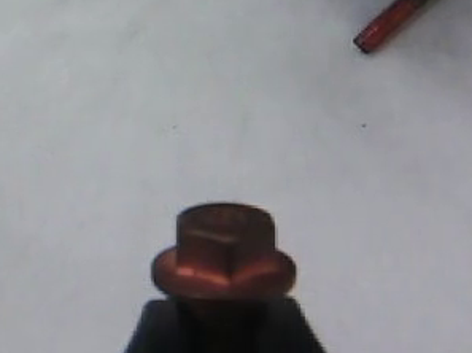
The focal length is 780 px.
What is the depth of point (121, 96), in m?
0.352
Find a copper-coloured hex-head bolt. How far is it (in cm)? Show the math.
Pixel: (226, 258)
Edge pixels: (224, 204), (224, 298)
Size in pixels = 298 - 204 = 94 px
Physical size: about 1.3 cm
Depth = focal length * physical size / size in pixels = 780 * 1.3 / 94 = 10.8 cm
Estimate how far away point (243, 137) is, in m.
0.325
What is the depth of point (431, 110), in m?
0.302
